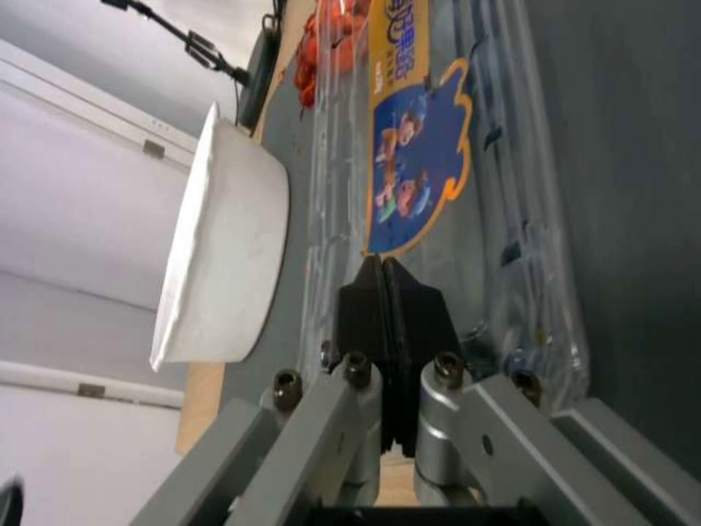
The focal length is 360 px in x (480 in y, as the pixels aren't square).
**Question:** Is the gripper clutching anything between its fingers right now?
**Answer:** No, its fingers look closed and empty.

**Question:** Quick one: depth of the spot @ (431, 146)? In cm, please.
**Answer:** Roughly 18.1cm

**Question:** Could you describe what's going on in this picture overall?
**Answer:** A gripper with black fingertips and grey metal linkages reaches over a dark grey work surface, seen at a sideways tilt. In front of it is clear plastic packaging with a yellow and blue cartoon label, with a white bowl-like container and some reddish-orange items nearby. Pale walls or panels and a black jointed arm are visible in the background.

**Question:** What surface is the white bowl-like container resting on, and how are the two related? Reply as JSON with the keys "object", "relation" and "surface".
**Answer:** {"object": "white bowl-like container", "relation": "on", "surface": "dark grey mat"}

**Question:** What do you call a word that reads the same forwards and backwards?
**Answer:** It is called a palindrome, like "level".

**Question:** If I'm looking through this camera, how far away is the spot at pixel (526, 98)? In cm, please.
**Answer:** Roughly 14.7cm

